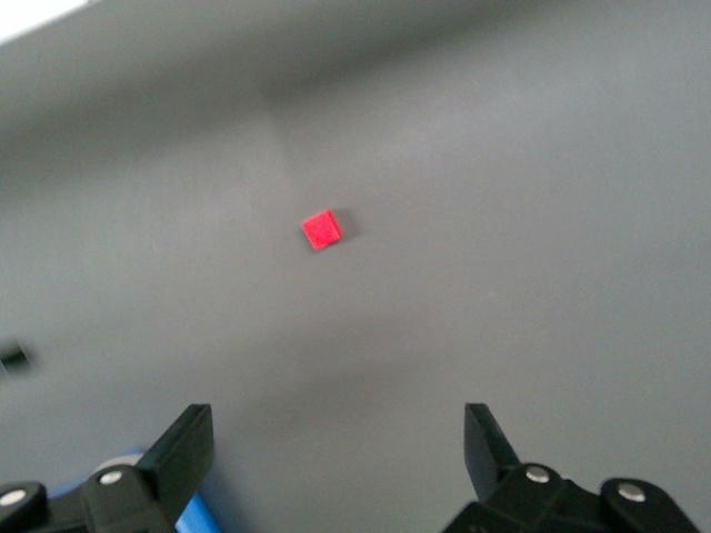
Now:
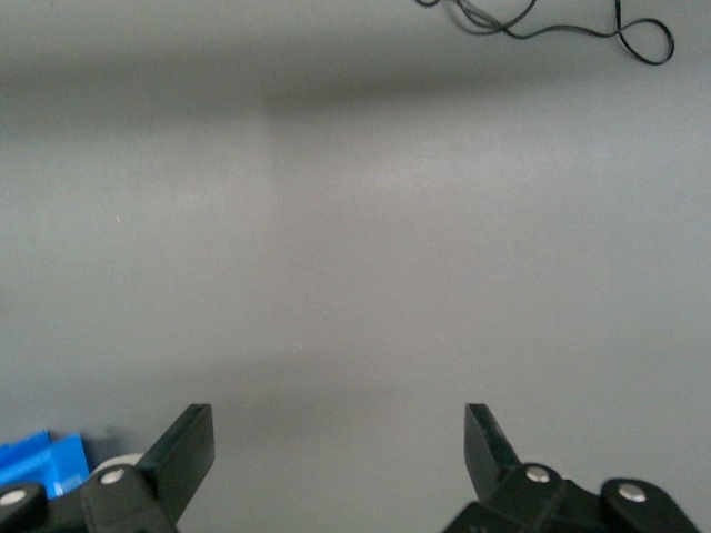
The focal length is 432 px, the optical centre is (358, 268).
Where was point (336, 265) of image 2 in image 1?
[371, 245]
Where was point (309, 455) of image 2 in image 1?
[384, 431]
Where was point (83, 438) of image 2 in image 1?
hidden
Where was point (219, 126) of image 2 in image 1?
[226, 133]
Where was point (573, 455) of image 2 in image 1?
[650, 385]
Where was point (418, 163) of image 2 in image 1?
[432, 123]
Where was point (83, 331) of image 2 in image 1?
[150, 356]
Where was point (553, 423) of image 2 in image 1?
[624, 357]
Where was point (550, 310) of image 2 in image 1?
[600, 244]
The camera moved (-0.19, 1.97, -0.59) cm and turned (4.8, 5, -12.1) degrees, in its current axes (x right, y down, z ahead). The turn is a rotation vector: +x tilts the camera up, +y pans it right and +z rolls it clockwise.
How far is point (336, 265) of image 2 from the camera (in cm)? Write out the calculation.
In image 1: (371, 245)
Lens distortion: small
Corrected for the turn = (371, 245) rotated by (-4.8, -5, 12.1) degrees = (334, 280)
Shift in y = 280 - 265 = 15 px
Pixels from centre = 280 - 268 = 12 px
Depth = (focal length * move down - pixels from centre * move ahead) / shift = (432 * 1.97 - 12 * (-0.59)) / 15 = (851.04 - (-7.08)) / 15 = 858.12 / 15 = 57.2 cm
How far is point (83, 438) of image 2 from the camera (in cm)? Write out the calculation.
In image 1: hidden, so can't triangulate
Depth by eye: about 58.8 cm
